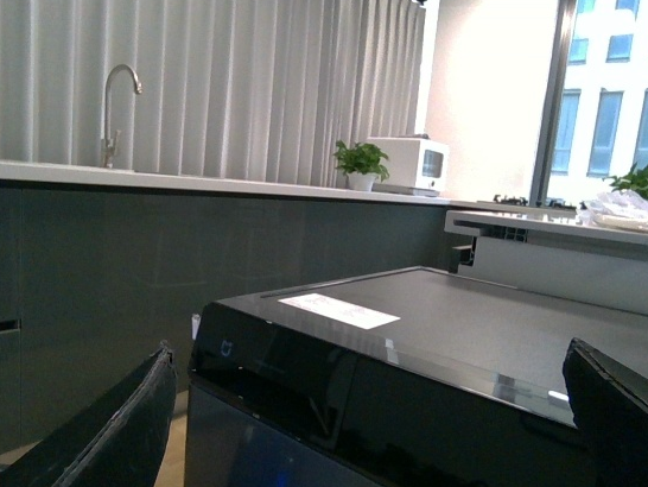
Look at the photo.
Along the camera's viewing axis, the spot at <277, 330> is 0.45 m out.
The segment joining the spot at <359, 476> and the spot at <277, 330> has a length of 0.15 m.
As for the spot at <29, 99> and the spot at <629, 214>, the farther away is the spot at <29, 99>.
In this image, the depth of the spot at <496, 290> is roughly 0.79 m.
A straight line from the spot at <629, 214> to the spot at <496, 290> would be 0.30 m long.
